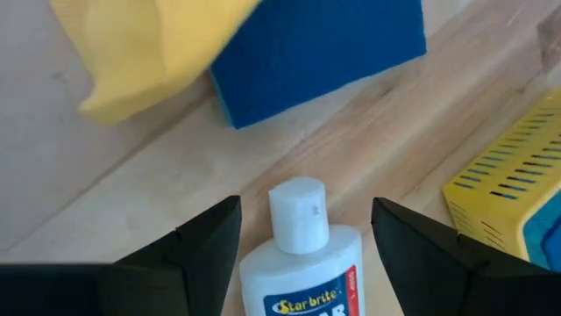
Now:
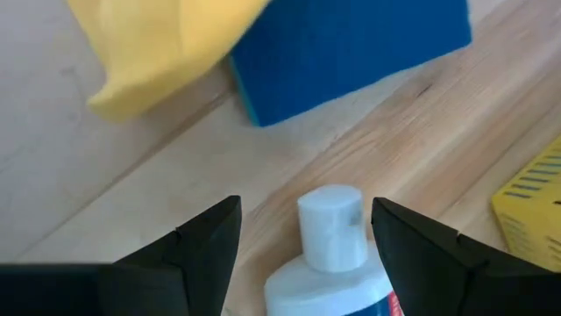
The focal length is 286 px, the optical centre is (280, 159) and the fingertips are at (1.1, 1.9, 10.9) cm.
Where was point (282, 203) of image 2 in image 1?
[257, 193]
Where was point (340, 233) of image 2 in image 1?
[305, 220]
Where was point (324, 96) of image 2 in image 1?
[294, 101]
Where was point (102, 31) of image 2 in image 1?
[89, 44]
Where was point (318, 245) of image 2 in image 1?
[286, 231]
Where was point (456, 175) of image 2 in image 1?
[413, 166]
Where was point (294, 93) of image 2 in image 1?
[266, 97]
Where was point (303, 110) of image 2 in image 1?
[275, 112]
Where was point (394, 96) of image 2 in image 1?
[359, 97]
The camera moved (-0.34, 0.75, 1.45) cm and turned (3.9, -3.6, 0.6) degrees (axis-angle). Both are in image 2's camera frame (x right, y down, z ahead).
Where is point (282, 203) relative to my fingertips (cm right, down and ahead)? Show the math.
Match in image 1: (257, 193)
Lens distortion: small
Without the rotation = (257, 193) rotated by (-3.9, 3.6, -0.6) degrees = (275, 213)
Parallax in y = 213 - 203 = 10 px
Pixels from centre = 213 - 159 = 54 px
Depth = (focal length * move down - pixels from centre * move ahead) / parallax = (286 * 0.75 - 54 * 1.45) / 10 = (214.5 - 78.3) / 10 = 136.2 / 10 = 13.6 cm
Right of the camera = (x - centre x) * depth / focal length = (282 - 280) * 13.6 / 286 = 0.1 cm
Down from the camera = (y - centre y) * depth / focal length = (203 - 159) * 13.6 / 286 = 2.1 cm
Offset = (right, down, depth) - fingertips = (0.1, 2.1, 13.6) - (1.1, 1.9, 10.9) = (-1.0, 0.2, 2.7) cm
Is that point where the fingertips would close? no
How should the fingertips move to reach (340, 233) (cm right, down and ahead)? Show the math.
Match in image 1: (305, 220)
Lens distortion: small
Without the rotation = (305, 220) rotated by (-3.9, 3.6, -0.6) degrees = (325, 241)
Parallax in x = 325 - 340 = -15 px
Pixels from centre = 325 - 280 = 45 px
Depth = (focal length * move right - pixels from centre * move ahead) / parallax = (286 * (-0.34) - 45 * 1.45) / (-15) = (-97.24 - 65.25) / (-15) = -162.49 / (-15) = 10.8 cm
Right of the camera = (x - centre x) * depth / focal length = (340 - 280) * 10.8 / 286 = 2.3 cm
Down from the camera = (y - centre y) * depth / focal length = (233 - 159) * 10.8 / 286 = 2.8 cm
Offset = (right, down, depth) - fingertips = (2.3, 2.8, 10.8) - (1.1, 1.9, 10.9) = (1.2, 0.9, -0.1) cm
Is that point where the fingertips would close? yes
